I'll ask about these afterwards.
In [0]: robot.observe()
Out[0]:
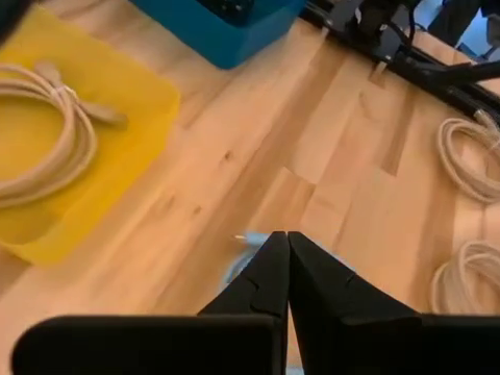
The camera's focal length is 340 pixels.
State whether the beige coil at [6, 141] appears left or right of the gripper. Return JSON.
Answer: {"value": "left"}
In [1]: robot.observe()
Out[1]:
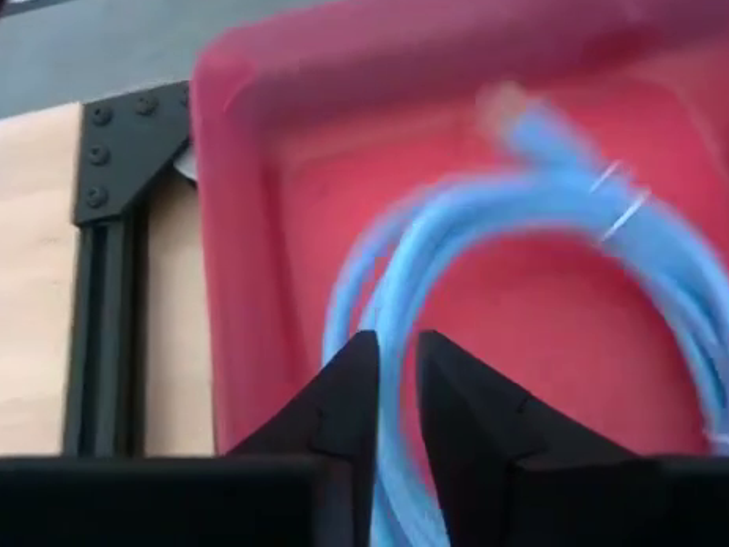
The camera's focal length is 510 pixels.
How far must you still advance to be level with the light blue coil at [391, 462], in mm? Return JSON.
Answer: {"value_mm": 7}
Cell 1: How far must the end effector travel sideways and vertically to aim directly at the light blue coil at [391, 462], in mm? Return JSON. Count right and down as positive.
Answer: {"right_mm": -1, "down_mm": 34}
